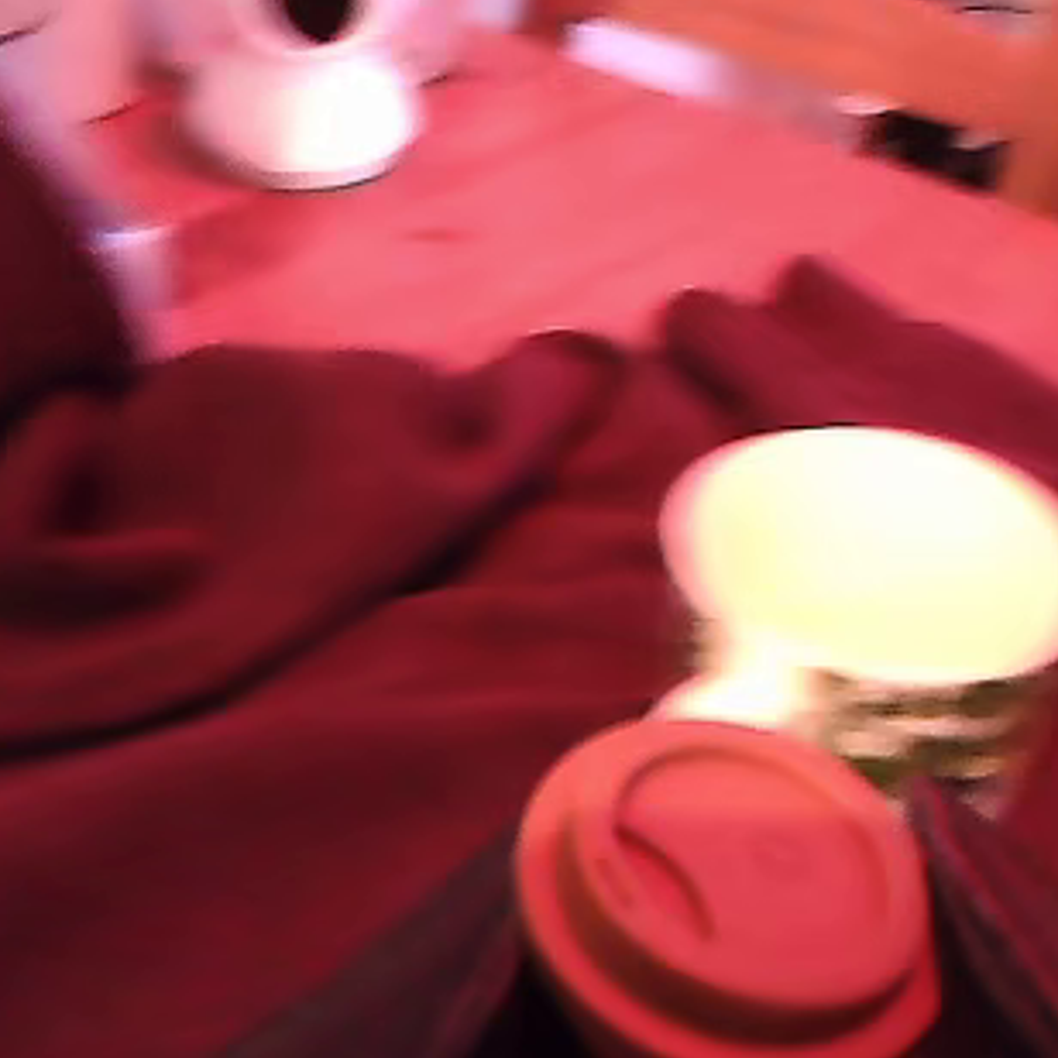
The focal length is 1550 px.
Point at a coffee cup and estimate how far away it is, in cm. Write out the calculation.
Location: (716, 884)
Endpoints: (569, 1013), (926, 913)
Size in the image = √((926 - 569)² + (1013 - 913)²) = 371 px
Physical size ≈ 2.4 cm
Distance from the camera = focal length · physical size / size in the image = 1550 · 2.4 / 371 = 10.0 cm
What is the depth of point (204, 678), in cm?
35.5
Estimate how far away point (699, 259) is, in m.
0.59
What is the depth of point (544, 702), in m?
0.36
